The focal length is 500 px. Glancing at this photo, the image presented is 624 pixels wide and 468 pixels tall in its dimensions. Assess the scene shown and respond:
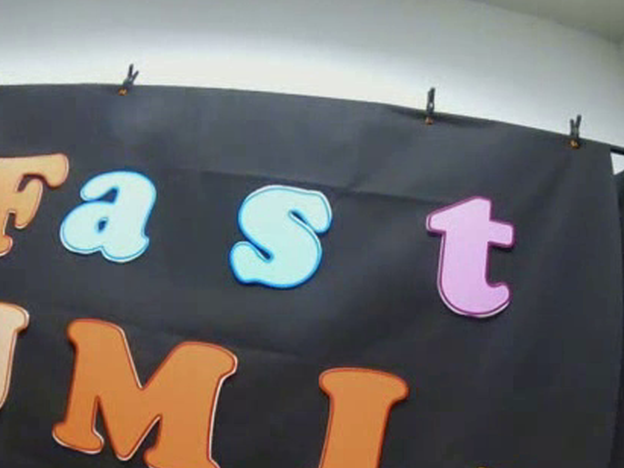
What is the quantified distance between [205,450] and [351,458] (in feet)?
0.810

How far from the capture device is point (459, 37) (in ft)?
6.635

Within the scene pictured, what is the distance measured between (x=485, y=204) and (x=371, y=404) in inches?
18.66

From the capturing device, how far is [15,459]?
2.351 ft

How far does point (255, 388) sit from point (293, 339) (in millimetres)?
114

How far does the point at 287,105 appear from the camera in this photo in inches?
39.64

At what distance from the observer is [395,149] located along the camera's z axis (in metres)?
0.959

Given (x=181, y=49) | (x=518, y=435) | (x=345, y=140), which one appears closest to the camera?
(x=518, y=435)

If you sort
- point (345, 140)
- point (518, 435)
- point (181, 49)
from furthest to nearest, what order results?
point (181, 49)
point (345, 140)
point (518, 435)

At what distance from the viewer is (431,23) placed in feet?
6.735

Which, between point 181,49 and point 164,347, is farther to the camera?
point 181,49

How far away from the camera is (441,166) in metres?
0.941

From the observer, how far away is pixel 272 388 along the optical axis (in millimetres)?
771

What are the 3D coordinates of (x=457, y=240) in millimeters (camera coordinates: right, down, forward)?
(267, 12, 864)

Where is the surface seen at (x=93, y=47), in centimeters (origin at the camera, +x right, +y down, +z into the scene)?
(-105.2, -101.7, 200.7)

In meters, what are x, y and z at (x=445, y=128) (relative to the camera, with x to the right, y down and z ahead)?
(0.281, -0.258, 0.986)

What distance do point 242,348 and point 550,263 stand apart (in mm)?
602

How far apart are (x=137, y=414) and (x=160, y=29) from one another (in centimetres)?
198.5

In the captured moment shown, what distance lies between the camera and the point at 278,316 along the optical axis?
32.09 inches

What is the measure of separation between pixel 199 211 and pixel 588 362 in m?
0.787

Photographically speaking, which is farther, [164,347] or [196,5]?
[196,5]

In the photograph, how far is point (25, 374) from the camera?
30.59 inches

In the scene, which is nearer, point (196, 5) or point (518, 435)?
point (518, 435)
